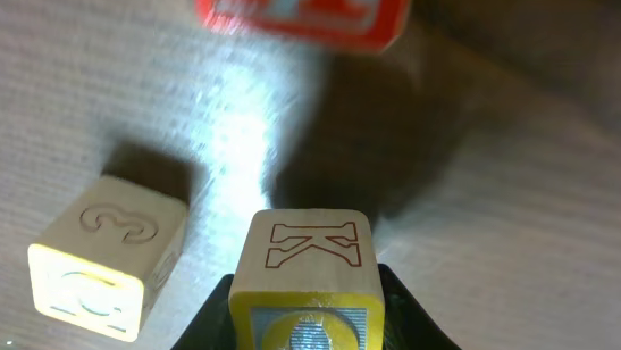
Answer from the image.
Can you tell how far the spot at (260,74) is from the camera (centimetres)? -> 8.7
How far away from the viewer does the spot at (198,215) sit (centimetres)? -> 11.5
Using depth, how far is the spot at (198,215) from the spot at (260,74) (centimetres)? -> 5.2
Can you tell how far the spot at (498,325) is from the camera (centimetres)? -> 12.6
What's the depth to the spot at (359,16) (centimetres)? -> 5.0
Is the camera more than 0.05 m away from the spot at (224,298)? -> Yes
